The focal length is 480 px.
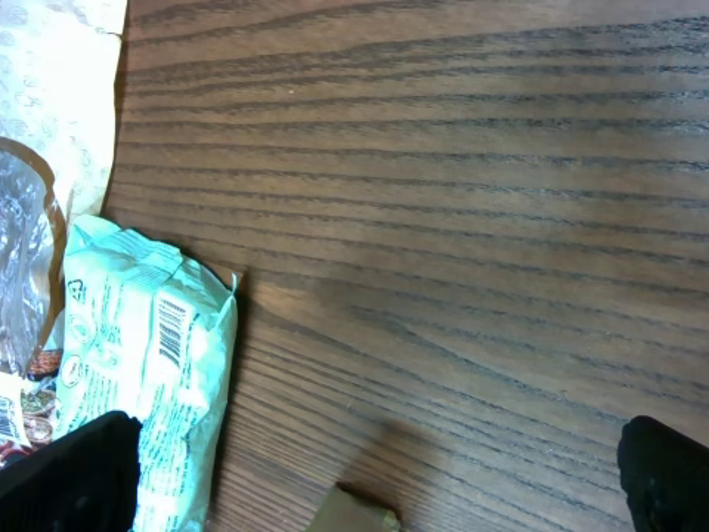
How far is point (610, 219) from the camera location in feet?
0.38

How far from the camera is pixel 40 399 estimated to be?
8.31 inches

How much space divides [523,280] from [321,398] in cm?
8.3

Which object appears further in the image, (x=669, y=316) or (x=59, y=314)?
(x=59, y=314)

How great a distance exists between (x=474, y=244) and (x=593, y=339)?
41 millimetres

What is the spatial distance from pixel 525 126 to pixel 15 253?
19.5cm

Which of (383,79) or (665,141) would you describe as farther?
(383,79)

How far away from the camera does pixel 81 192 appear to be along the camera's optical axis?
0.19 meters

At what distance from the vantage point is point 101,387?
0.19 meters

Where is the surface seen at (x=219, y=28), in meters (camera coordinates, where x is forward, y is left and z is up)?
(0.156, 0.043, 0.076)

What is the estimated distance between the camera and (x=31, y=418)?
0.21m

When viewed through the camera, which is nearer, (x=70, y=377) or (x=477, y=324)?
(x=477, y=324)

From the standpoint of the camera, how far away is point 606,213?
0.12 metres

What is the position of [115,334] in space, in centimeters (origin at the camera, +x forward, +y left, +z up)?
(18.0, 8.6, -2.5)

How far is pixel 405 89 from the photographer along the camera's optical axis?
133 millimetres

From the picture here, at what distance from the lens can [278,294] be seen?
6.64 inches

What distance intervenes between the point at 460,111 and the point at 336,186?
4.4cm

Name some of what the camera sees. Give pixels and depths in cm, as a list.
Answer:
- teal packet (146, 371): 18.1 cm
